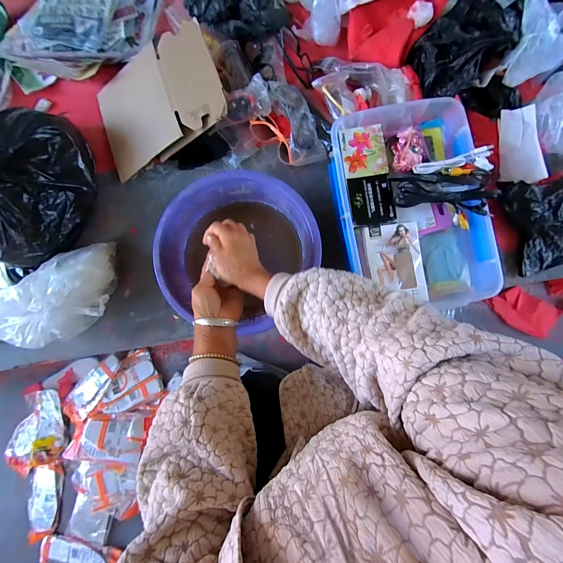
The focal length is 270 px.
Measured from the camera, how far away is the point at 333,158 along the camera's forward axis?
499mm

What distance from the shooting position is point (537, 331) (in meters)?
0.723

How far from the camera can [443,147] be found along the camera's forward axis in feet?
1.724

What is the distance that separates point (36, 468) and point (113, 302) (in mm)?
549

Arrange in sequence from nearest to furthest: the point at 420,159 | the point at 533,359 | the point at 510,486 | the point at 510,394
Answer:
the point at 510,486
the point at 510,394
the point at 533,359
the point at 420,159

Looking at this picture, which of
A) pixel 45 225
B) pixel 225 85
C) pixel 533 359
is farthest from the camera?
pixel 225 85

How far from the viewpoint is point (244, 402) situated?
1.011 feet

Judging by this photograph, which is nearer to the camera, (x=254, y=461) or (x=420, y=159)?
(x=254, y=461)

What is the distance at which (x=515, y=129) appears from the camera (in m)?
0.528

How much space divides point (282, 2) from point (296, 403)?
0.822 m

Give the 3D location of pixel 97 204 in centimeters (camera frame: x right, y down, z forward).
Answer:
(-41.5, -17.5, 61.6)

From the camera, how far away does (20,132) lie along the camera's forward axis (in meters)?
0.519

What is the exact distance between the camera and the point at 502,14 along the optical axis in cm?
50.0

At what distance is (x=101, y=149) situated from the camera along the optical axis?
2.108ft

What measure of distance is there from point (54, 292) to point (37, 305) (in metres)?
0.032

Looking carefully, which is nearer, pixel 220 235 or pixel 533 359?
pixel 533 359

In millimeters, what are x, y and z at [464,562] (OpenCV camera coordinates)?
(77, 118, 114)

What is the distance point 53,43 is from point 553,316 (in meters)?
1.414

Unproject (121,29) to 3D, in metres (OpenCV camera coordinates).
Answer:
(-0.380, -0.599, 0.649)

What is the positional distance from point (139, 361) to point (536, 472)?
32.01 inches

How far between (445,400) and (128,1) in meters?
1.023

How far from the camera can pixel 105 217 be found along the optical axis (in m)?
0.618

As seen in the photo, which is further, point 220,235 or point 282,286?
point 220,235
